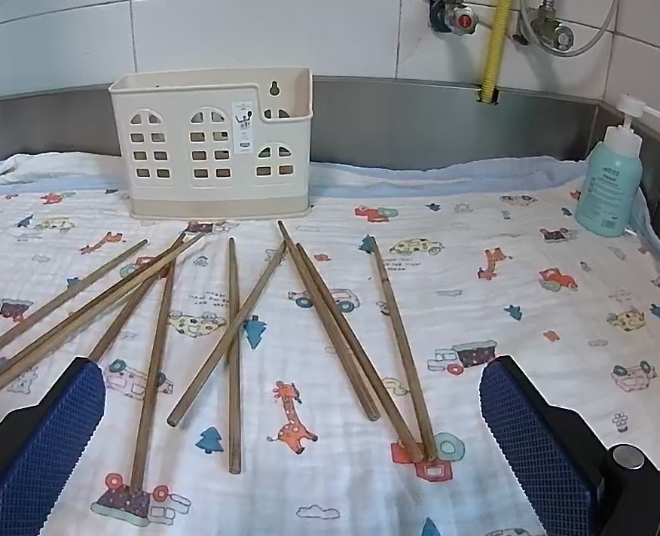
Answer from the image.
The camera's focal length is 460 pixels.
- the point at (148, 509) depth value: 215 mm
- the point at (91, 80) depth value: 509 mm
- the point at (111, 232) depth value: 434 mm
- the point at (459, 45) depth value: 525 mm
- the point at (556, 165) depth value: 575 mm
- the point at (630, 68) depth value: 498 mm
